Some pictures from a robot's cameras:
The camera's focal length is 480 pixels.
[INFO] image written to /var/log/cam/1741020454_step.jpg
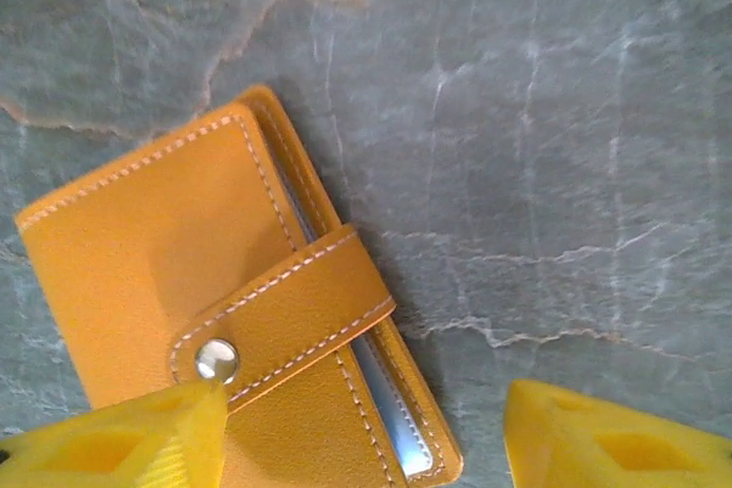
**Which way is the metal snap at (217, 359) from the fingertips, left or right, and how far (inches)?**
left by 1.2 inches

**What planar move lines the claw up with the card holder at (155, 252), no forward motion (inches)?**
left by 1.9 inches / up by 0.7 inches

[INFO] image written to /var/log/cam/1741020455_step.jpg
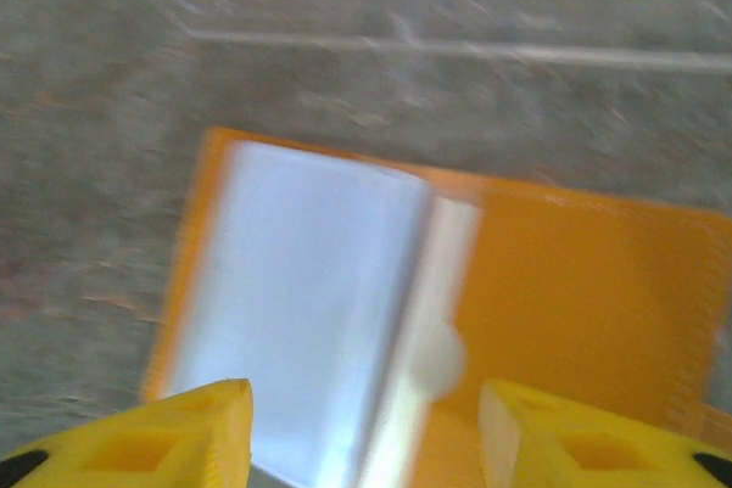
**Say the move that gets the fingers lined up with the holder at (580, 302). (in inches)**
right by 2.1 inches / up by 0.1 inches

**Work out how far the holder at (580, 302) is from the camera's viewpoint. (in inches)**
4.8 inches

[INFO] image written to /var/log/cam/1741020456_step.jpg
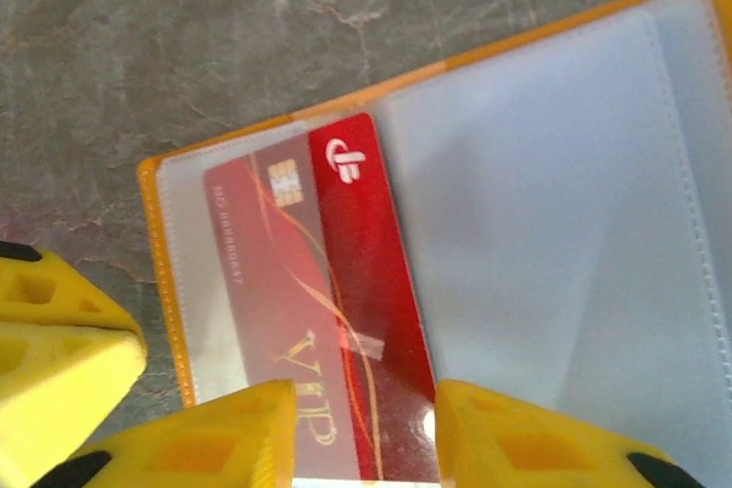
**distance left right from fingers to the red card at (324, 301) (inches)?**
left by 0.4 inches

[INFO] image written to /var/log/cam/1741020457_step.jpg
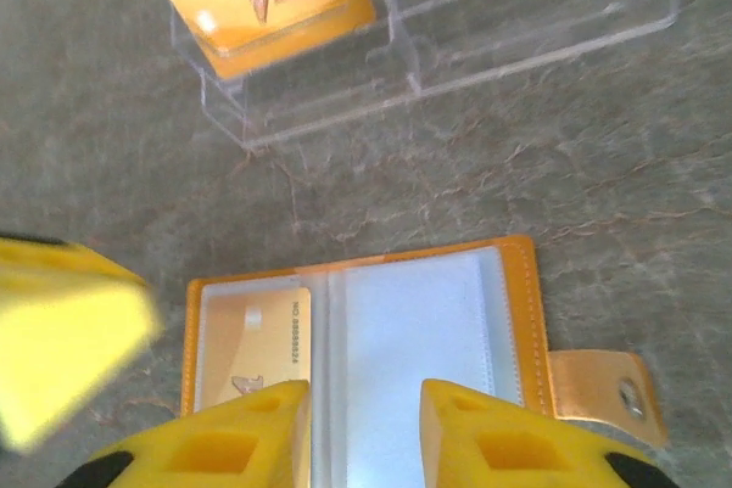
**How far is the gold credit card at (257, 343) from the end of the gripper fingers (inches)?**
4.8 inches

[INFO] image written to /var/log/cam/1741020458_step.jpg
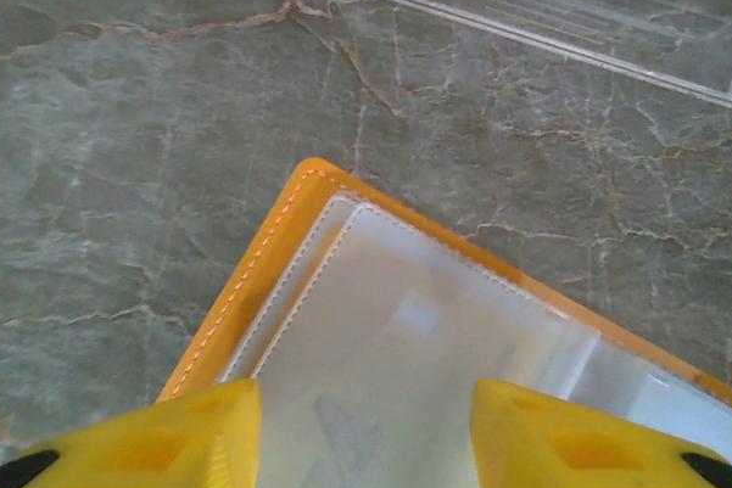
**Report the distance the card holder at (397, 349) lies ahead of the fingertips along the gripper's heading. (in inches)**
0.7 inches

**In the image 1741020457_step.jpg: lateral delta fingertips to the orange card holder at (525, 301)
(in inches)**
right by 2.2 inches

